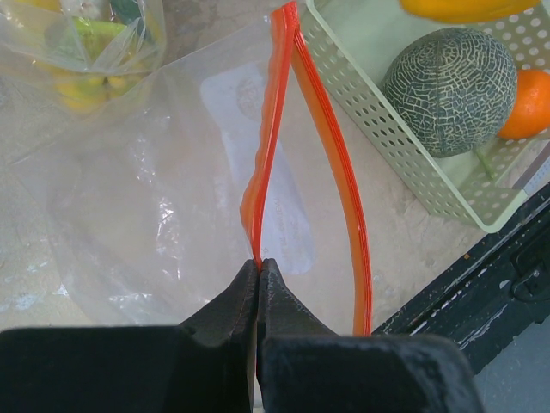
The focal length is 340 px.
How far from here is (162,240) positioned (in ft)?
1.084

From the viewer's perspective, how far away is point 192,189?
0.334 metres

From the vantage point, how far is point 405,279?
41.0 centimetres

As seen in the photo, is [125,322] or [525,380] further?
[525,380]

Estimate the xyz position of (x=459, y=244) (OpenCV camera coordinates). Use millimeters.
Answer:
(232, 46, 429)

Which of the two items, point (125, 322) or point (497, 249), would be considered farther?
point (497, 249)

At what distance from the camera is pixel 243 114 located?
0.343 metres

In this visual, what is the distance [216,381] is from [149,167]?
0.994ft

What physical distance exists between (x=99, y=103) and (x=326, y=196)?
0.234 meters

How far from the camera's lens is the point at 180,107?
0.326 m

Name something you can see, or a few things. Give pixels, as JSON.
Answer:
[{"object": "clear zip-top bag", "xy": [155, 199]}]

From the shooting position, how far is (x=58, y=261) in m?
0.307

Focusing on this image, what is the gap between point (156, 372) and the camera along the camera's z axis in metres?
0.031

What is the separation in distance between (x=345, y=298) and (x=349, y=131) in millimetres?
192

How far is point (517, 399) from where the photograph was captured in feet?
1.523

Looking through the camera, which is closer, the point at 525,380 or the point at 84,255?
the point at 84,255

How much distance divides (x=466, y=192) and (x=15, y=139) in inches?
18.48

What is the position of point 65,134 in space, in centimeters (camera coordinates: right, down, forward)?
(-19.5, -6.8, 30.2)
